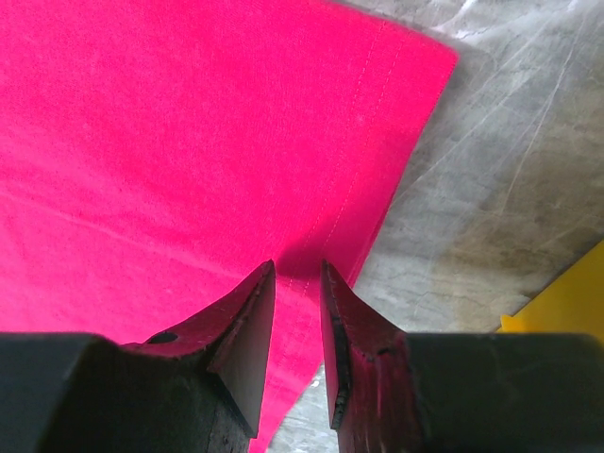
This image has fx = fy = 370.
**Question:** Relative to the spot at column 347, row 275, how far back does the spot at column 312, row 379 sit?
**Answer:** 0.064 m.

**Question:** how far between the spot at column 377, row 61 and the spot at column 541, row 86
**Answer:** 0.049 m.

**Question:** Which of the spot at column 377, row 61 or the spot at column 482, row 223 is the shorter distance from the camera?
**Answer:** The spot at column 377, row 61.

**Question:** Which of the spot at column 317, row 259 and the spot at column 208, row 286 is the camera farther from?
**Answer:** The spot at column 208, row 286.

